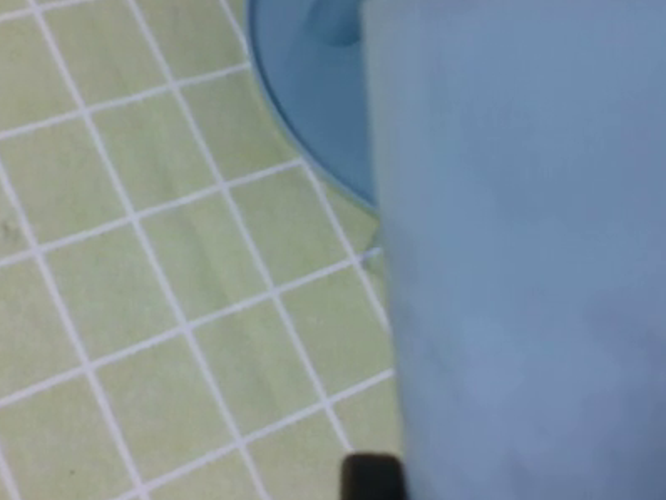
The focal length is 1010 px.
Figure out whether the cup at (593, 286) or the point at (84, 194) is nearer the camera.
1. the cup at (593, 286)
2. the point at (84, 194)
Answer:
1
The point at (310, 316): more than 20cm from the lens or not?
1. No
2. Yes
Answer:
2
Measure the straight-line distance from the point at (322, 193) to the cup at (593, 286).
1. 30.7cm
2. 65.4cm
Answer:
1
Estimate how far from the lens the point at (158, 233) is.
1. 72.6cm
2. 36.1cm
3. 18.0cm
Answer:
2
Which sits further from the lens, the point at (12, 20) or the point at (655, 87)?
1. the point at (12, 20)
2. the point at (655, 87)
Answer:
1
need distance the point at (655, 87) to the point at (12, 20)
1. 11.5cm
2. 19.5cm
3. 33.0cm
4. 6.8cm
Answer:
3
how far away is the point at (322, 193) from the camera in this shot
1. 21.9cm
2. 39.1cm
Answer:
2
Estimate the true distance between the point at (648, 188) and the point at (84, 194).
1. 15.0cm
2. 7.6cm
3. 29.7cm
Answer:
3
